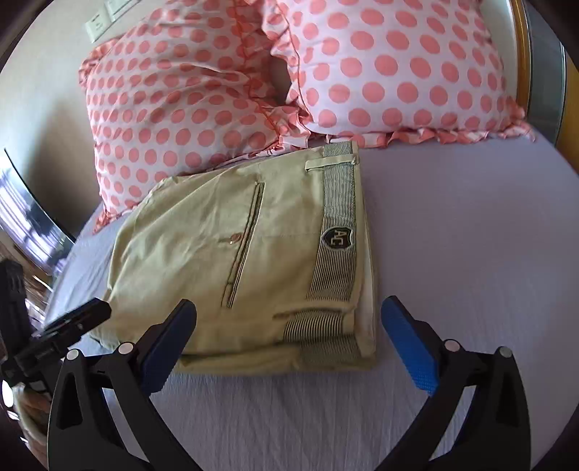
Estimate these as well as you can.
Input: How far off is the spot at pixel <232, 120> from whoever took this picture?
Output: About 30.5 cm
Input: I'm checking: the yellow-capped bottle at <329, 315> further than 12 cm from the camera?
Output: Yellow-capped bottle not visible
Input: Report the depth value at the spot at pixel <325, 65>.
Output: About 22.4 cm
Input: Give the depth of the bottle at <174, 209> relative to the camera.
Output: Can't see any bottle
